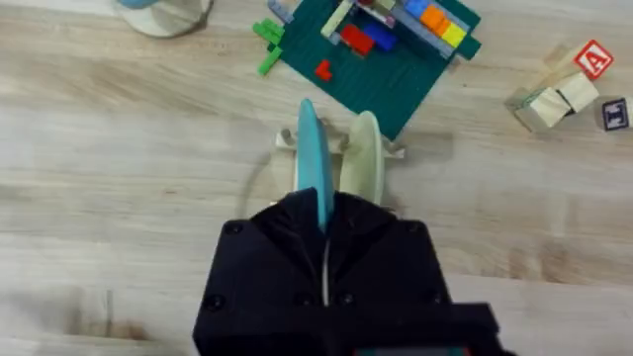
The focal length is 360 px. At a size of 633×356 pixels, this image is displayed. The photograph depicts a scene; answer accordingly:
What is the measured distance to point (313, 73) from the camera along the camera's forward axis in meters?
0.37

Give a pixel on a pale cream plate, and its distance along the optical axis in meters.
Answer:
(363, 169), 0.280 meters

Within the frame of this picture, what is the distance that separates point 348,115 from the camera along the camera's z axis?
1.215 ft

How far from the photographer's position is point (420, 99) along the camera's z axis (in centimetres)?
37.0

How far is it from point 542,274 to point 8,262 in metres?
0.53

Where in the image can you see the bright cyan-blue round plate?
[311,162]

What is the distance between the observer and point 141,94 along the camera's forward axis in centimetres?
36.7

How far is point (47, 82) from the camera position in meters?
0.37

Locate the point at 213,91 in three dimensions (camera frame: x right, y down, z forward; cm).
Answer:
(-11.0, -8.3, 36.9)

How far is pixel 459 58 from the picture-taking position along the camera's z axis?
377 millimetres

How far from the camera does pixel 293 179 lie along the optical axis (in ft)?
1.20

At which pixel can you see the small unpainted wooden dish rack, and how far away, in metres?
(339, 146), 0.356 metres

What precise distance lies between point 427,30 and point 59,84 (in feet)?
1.19

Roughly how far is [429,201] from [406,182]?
30mm

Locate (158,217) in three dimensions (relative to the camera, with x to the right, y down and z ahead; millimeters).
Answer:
(-161, 44, 360)

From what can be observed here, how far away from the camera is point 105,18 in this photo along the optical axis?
37.1cm

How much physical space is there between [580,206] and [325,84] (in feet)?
0.95
